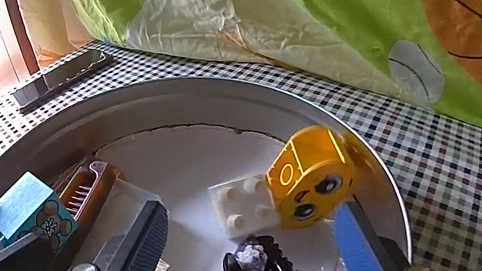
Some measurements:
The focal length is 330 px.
* **the white block at x=244, y=208 width, estimated:** 3 centimetres
* **the white block at x=244, y=208 depth:** 18 centimetres
